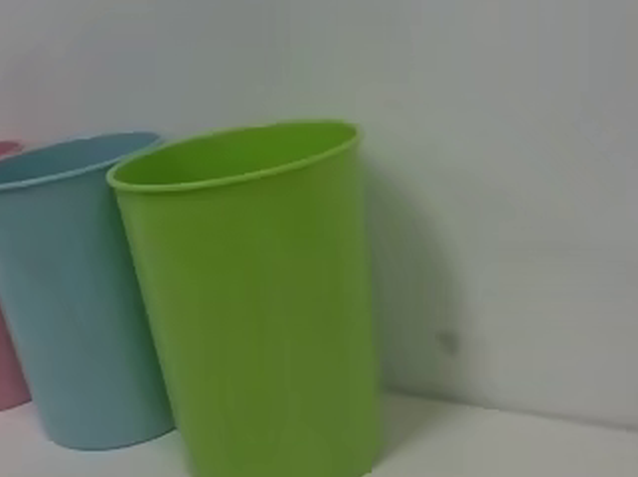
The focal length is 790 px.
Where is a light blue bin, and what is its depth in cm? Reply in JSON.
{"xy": [54, 251], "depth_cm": 55.4}
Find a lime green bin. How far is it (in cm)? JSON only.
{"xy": [257, 291], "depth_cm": 46.2}
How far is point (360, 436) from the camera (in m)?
0.526
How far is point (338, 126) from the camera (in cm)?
51.9
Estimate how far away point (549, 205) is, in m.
0.496
